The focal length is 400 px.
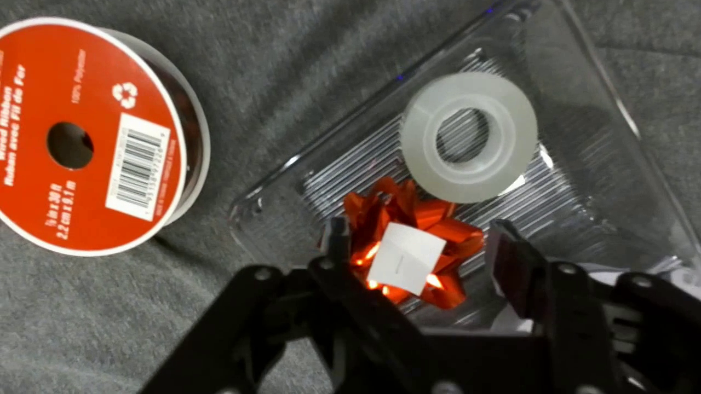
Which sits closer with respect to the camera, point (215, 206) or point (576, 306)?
point (576, 306)

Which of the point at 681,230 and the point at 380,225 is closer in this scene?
the point at 380,225

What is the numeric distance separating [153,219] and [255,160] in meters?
0.051

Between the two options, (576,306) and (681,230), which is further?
(681,230)

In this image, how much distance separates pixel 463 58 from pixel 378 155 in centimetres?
5.4

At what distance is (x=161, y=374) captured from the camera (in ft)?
0.263

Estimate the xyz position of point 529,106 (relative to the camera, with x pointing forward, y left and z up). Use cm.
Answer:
(15.5, -6.9, 3.6)

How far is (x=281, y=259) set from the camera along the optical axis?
0.202 meters

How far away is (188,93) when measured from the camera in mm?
178

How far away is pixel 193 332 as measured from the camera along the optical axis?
0.301 feet

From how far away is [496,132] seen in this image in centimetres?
16.4

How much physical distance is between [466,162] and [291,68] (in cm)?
8.6

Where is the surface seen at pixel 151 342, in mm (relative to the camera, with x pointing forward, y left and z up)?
(227, 112, -81)

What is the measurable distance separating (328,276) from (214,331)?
0.036 metres

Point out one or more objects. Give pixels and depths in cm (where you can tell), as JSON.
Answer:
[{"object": "flat white square", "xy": [406, 259], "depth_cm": 16.6}, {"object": "clear plastic bin", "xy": [553, 202]}]

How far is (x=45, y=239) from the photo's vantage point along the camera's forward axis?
178 millimetres

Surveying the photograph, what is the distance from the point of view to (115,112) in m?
0.161

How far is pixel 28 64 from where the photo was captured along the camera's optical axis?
0.519 feet
